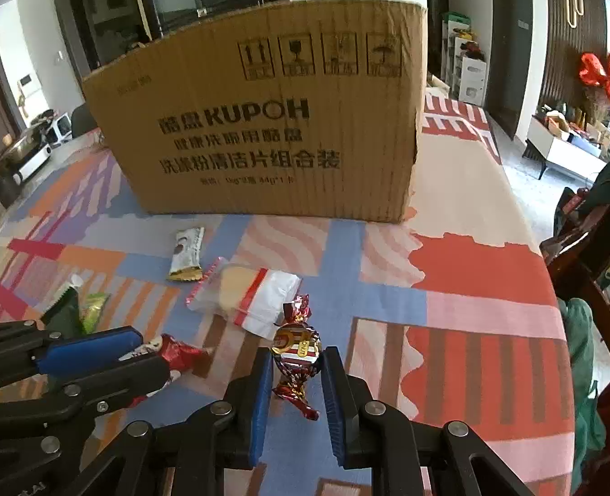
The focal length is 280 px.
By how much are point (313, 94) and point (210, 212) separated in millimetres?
135

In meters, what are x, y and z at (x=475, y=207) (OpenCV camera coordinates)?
(0.144, -0.038, 0.205)

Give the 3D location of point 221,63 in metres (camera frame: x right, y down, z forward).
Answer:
(-0.044, -0.103, 0.124)

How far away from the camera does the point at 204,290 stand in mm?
164

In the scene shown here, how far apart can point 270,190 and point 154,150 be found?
9.5 cm

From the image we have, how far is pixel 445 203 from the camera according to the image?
0.210 m

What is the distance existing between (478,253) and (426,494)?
0.156 m

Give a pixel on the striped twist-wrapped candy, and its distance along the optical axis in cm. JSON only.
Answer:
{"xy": [295, 353], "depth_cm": 11.0}

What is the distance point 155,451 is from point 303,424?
76mm

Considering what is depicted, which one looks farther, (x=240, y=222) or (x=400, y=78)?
(x=240, y=222)

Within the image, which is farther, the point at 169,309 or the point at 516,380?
the point at 169,309

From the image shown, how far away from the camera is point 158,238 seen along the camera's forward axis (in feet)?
0.708

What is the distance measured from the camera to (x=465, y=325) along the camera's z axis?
0.449ft

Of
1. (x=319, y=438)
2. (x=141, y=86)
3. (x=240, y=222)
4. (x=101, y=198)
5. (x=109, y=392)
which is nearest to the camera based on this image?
(x=109, y=392)

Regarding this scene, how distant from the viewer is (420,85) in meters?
0.119

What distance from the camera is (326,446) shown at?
104 mm

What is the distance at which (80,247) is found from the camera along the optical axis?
0.230 metres

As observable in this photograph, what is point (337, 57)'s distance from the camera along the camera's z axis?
0.378ft
